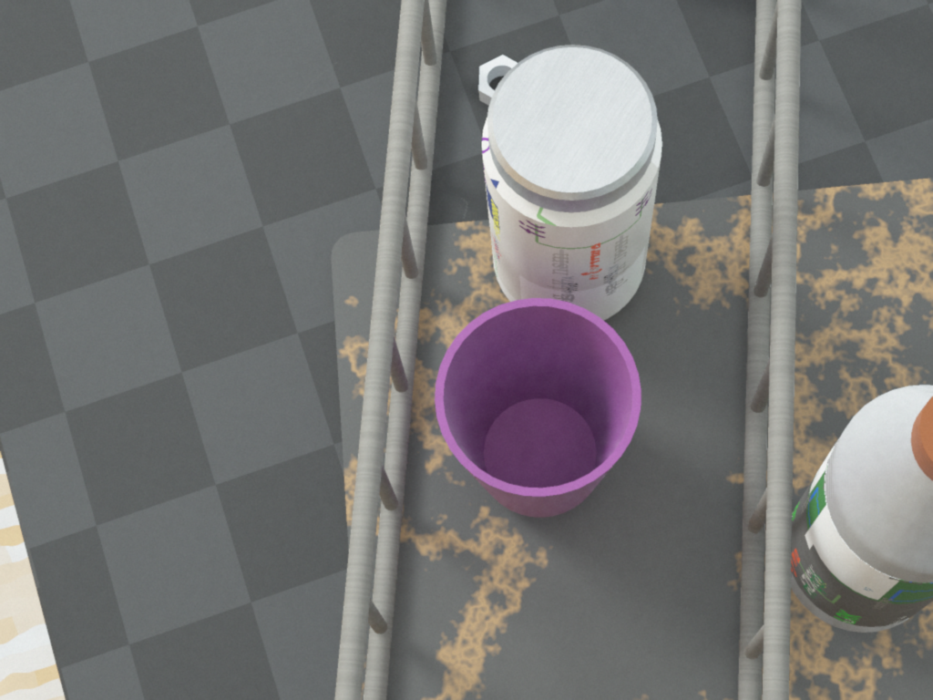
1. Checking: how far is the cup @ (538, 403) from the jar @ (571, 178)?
~140mm
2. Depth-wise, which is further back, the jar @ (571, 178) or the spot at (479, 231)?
the spot at (479, 231)
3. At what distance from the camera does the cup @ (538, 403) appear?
~684mm
